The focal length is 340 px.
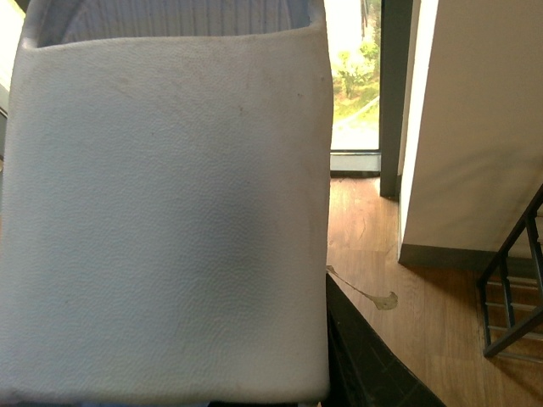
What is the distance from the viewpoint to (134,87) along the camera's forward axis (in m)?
0.065

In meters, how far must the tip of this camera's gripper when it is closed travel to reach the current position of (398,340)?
0.749

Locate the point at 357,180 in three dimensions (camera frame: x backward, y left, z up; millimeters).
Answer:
(-1062, -270, 88)

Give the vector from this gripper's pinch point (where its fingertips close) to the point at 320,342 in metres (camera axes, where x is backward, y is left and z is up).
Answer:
(0.032, -0.001, -0.006)

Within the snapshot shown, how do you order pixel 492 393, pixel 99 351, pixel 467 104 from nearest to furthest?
pixel 99 351, pixel 467 104, pixel 492 393

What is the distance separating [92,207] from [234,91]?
0.115ft

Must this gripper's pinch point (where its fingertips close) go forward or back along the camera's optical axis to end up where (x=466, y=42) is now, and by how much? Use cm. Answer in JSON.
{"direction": "forward", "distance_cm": 32.7}

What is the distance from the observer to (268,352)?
0.200 ft

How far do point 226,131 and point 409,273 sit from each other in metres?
0.859

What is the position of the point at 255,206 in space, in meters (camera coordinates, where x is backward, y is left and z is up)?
(-0.066, 0.003, 0.000)

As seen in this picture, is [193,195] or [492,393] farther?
[492,393]

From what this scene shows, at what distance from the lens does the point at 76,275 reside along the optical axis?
6.4 centimetres

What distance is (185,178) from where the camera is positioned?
64 mm

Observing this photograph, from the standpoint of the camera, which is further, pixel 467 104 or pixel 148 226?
pixel 467 104

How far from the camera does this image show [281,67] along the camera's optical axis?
2.68 inches

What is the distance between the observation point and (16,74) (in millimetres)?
69

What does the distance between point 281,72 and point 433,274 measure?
2.830 feet

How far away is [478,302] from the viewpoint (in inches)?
29.66

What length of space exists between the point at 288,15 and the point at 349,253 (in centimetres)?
87.0

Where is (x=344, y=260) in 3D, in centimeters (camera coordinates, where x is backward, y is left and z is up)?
(-89.8, -19.3, -13.9)

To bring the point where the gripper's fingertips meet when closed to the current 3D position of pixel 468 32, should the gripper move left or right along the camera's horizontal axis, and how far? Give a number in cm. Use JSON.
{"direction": "right", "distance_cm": 23.7}

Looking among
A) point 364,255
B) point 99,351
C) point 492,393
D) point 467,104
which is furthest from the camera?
point 364,255

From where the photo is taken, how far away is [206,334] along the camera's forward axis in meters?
0.062

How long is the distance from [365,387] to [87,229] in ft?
0.191

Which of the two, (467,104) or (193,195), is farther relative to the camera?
(467,104)

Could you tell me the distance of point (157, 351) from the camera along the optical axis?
6.1cm

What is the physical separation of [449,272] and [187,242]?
2.881 ft
